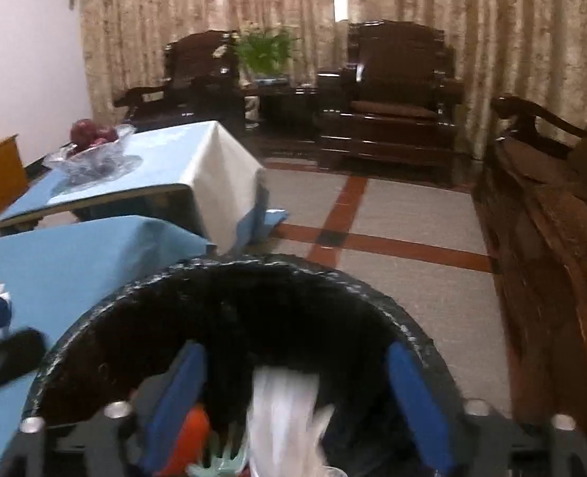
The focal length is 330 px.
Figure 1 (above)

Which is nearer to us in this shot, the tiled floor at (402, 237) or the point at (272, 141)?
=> the tiled floor at (402, 237)
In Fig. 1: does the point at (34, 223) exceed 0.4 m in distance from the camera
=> yes
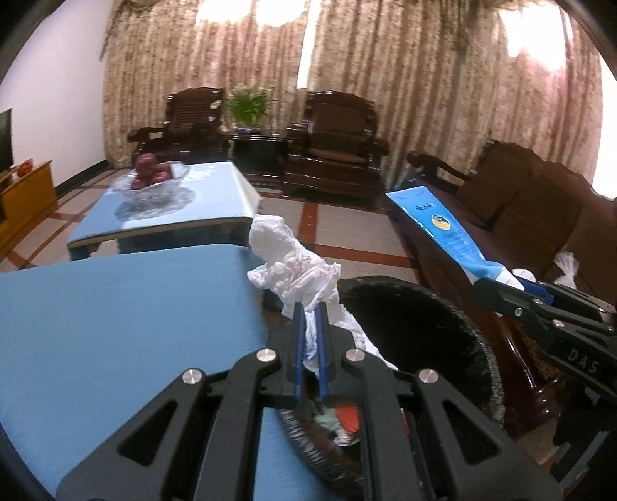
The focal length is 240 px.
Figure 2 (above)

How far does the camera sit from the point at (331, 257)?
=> approximately 1.36 m
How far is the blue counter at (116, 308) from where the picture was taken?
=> approximately 0.29 m
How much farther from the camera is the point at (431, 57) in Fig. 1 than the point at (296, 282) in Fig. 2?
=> 1.76 m
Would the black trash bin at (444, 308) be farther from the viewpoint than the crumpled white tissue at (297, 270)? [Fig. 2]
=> yes
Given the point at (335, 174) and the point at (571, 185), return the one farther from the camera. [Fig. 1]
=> the point at (335, 174)
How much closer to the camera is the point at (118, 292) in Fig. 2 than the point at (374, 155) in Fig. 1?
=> 1.49 m
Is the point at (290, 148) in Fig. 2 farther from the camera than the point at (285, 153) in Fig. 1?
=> no
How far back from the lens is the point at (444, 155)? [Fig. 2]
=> approximately 2.35 m
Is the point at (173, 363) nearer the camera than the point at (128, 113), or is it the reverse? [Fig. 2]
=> the point at (173, 363)
